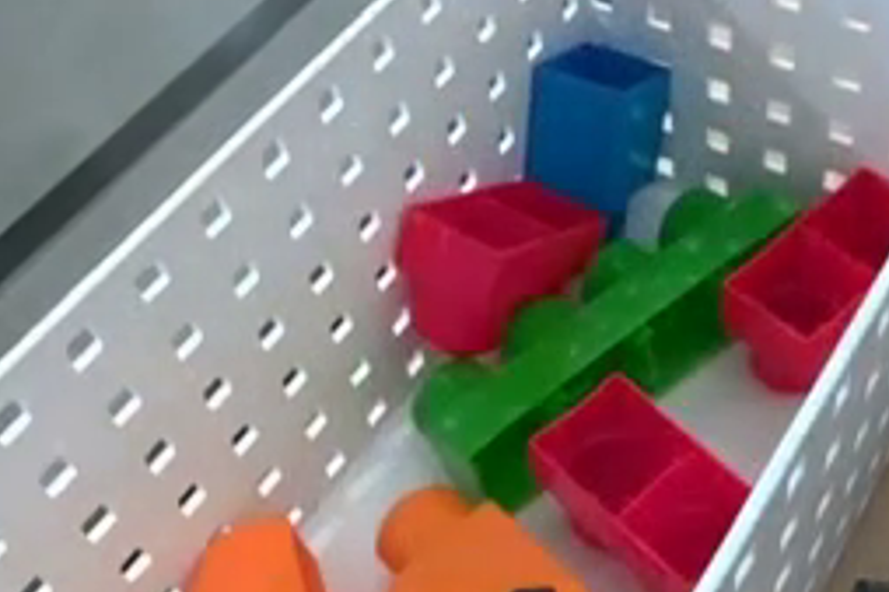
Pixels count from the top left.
The estimated distance from the blue block at (603, 89) to the green block at (642, 331) is 7.2 centimetres.
The breadth of the blue block at (603, 89) is about 4.1 centimetres.
From the viewpoint of this photo, the blue block at (603, 89) is 33.0 centimetres away.
The green block at (642, 331) appears at a camera distance of 32.3 centimetres.
